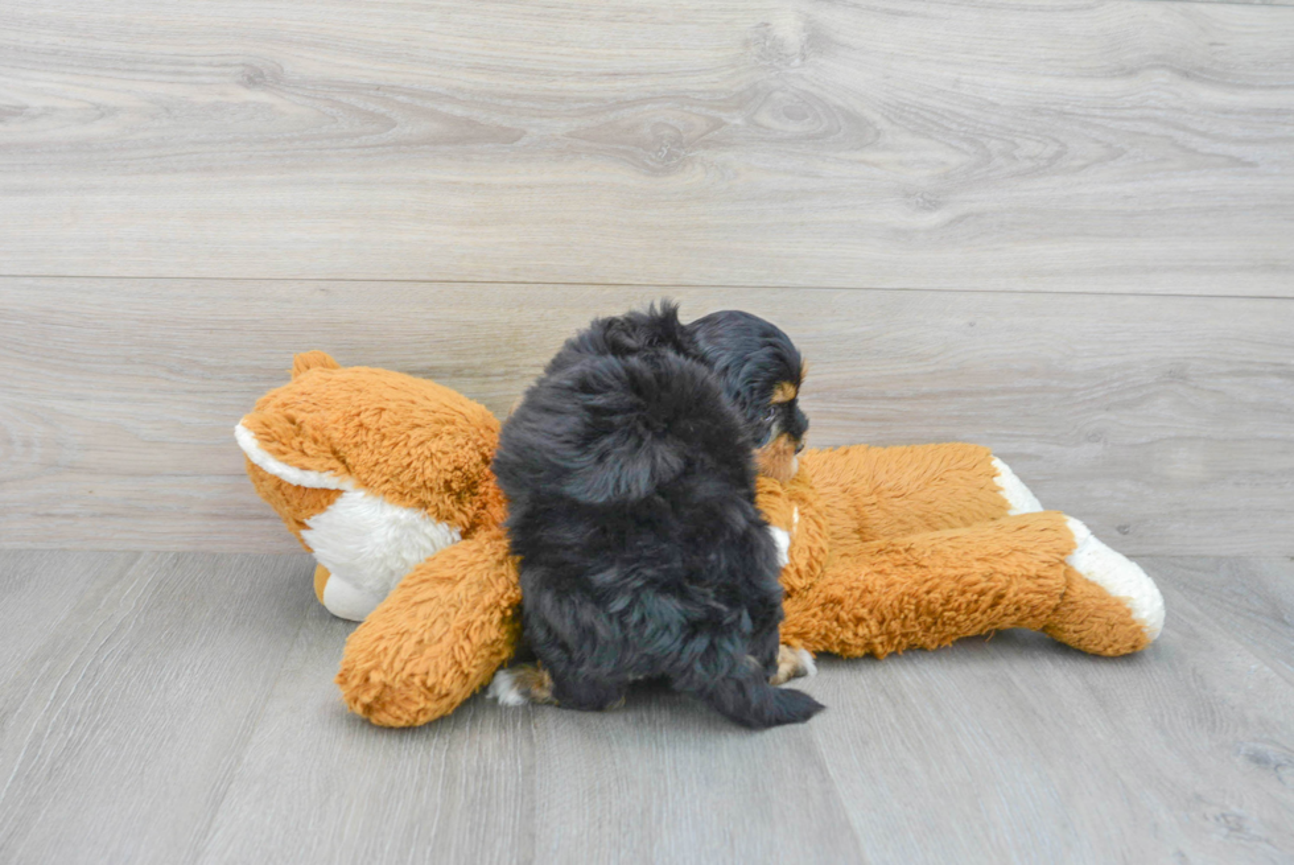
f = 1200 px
1. Teleop here, how wide is the orange plush toy at pixel (829,523) so I can set the jaws?
208mm
2. Quick question, how long is the orange plush toy at pixel (829,523)?
540mm
